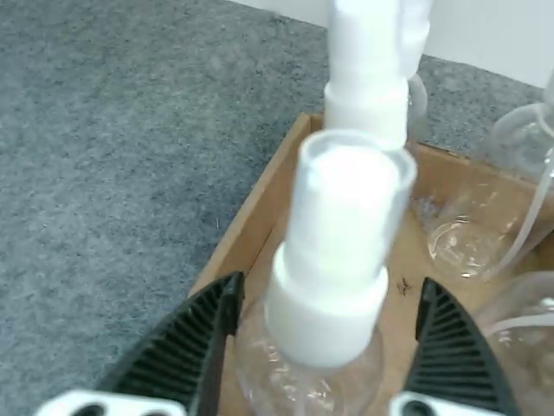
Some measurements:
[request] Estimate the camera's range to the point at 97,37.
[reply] Approx. 12.5 in.
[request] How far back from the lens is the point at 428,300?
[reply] Approx. 4.4 in.
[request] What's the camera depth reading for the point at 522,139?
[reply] Approx. 5.6 in.
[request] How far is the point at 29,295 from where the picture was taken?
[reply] Approx. 7.8 in.
